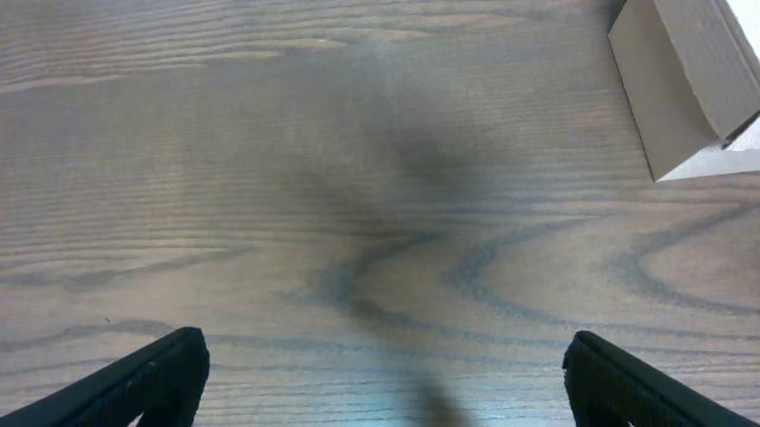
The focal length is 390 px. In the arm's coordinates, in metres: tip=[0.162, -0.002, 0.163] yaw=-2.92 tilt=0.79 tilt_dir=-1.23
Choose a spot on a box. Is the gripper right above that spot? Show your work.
Box: pixel (684, 42)
Going straight down, the gripper lands at: (410, 347)
Gap right in the image ≈ 0.167 m
Gap up in the image ≈ 0.172 m
Image right, in the arm's axes = (cos(yaw), sin(yaw)) = (cos(-2.92), sin(-2.92)) = (-0.976, -0.220)
Image up, in the arm's axes = (-sin(yaw), cos(yaw)) = (0.220, -0.976)
Move = gap right · image right + gap up · image up = 0.167 · (-0.976, -0.220) + 0.172 · (0.220, -0.976) = (-0.125, -0.205) m
Goal = tip + move = (0.162, -0.002) + (-0.125, -0.205) = (0.037, -0.207) m
Distance to move = √((-0.125)² + (-0.205)²) = 0.240 m
Lined up (within 0.02 m)? 0.240 ≥ 0.02, so no
